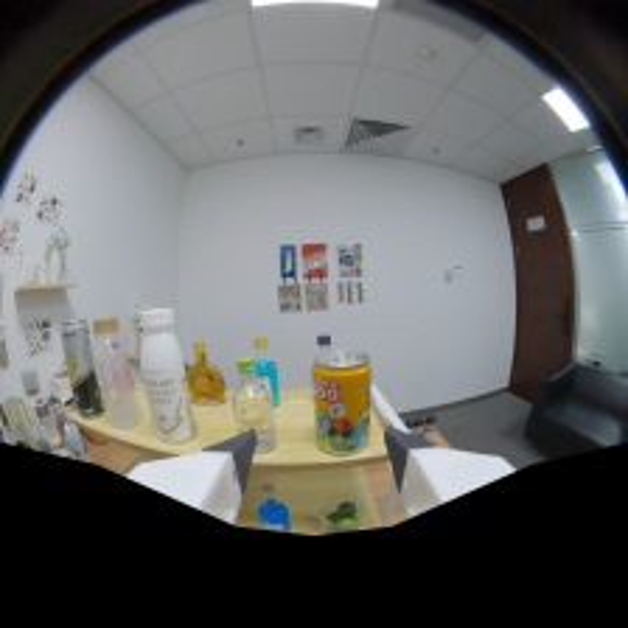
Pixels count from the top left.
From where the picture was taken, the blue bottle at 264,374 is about 0.317 m away.
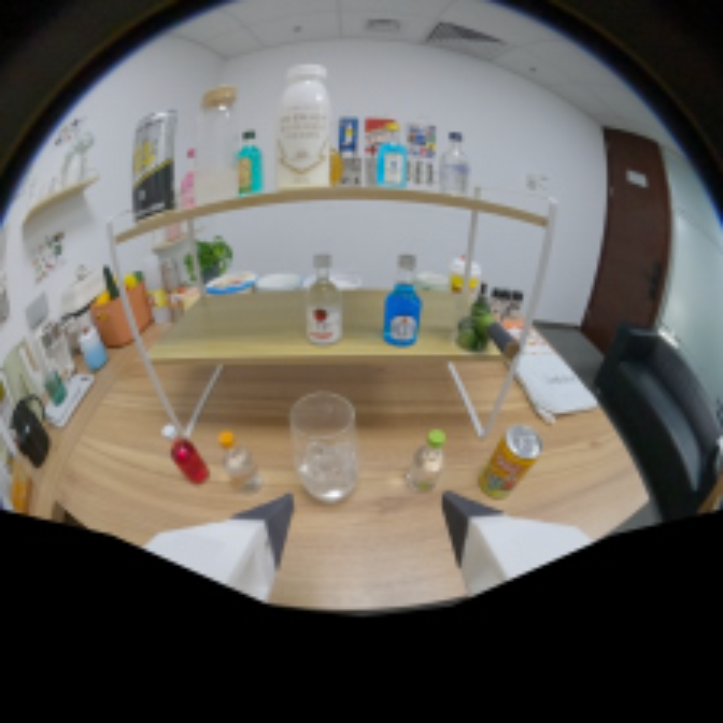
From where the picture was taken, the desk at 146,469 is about 0.318 m away.
